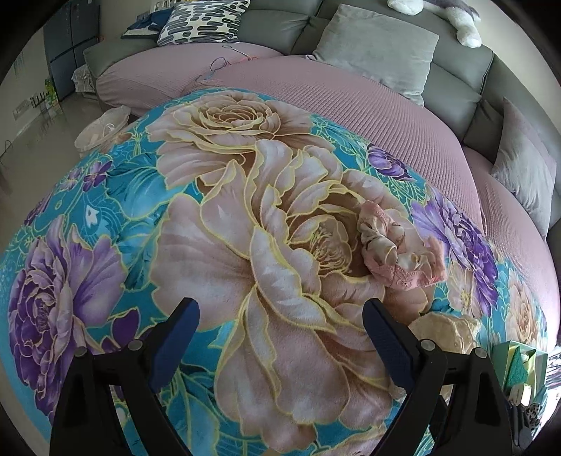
closer to camera: the spot at pixel (408, 359) or the spot at pixel (414, 88)? Answer: the spot at pixel (408, 359)
The spot at pixel (351, 181) is it farther from camera than the spot at pixel (235, 215)? Answer: yes
The spot at pixel (288, 287) and the spot at pixel (132, 154): which one is nearer to the camera? Answer: the spot at pixel (288, 287)
